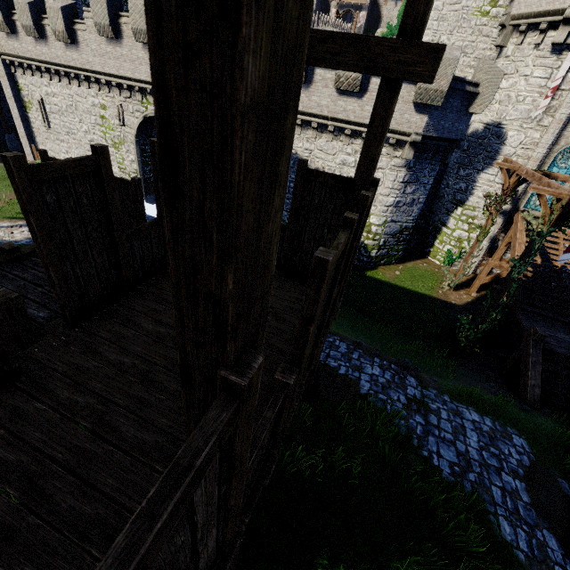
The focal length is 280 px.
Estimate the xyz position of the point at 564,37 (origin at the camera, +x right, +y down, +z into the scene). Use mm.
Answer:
(13746, -12168, 14031)

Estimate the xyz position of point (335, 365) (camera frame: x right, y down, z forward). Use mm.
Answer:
(1451, 2324, 8219)

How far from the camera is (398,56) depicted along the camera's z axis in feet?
10.6

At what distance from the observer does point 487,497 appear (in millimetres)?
5797

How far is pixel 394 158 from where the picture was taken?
16.1 m

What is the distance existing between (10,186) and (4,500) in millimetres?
29127

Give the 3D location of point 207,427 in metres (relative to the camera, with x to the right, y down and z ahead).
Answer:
(-0.27, 0.50, 1.00)

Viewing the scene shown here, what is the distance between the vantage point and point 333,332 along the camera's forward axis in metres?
9.80

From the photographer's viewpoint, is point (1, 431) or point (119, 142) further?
point (119, 142)

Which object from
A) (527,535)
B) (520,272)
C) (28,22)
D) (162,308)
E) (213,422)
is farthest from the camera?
(28,22)

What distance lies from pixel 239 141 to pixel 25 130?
36.7 m

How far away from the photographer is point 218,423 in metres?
1.01

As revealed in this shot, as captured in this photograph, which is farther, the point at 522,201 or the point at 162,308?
the point at 522,201

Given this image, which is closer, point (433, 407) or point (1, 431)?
point (1, 431)

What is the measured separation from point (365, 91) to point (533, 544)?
17.6m

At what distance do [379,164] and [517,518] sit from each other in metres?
15.9

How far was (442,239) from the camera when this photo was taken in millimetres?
21406

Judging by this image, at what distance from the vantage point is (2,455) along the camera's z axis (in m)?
2.61

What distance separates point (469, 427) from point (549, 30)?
20335mm

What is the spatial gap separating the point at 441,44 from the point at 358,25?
6277 cm

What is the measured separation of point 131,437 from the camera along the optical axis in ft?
9.50

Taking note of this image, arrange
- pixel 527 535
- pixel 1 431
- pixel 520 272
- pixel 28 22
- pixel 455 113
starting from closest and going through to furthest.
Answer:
pixel 1 431, pixel 527 535, pixel 520 272, pixel 455 113, pixel 28 22

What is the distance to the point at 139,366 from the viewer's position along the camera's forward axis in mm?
3588
